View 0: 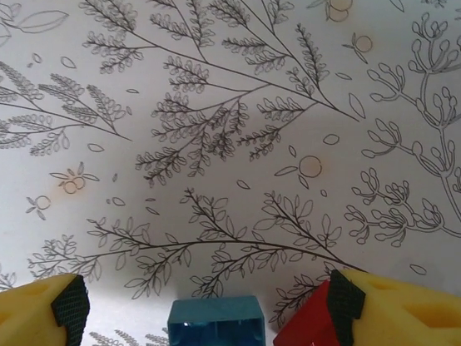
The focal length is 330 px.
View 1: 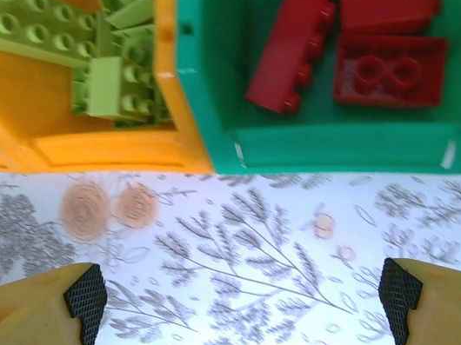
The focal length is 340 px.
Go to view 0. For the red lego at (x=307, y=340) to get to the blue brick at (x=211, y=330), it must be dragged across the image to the left.
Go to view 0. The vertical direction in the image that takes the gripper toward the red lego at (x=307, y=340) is down.
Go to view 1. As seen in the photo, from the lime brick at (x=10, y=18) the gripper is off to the right.
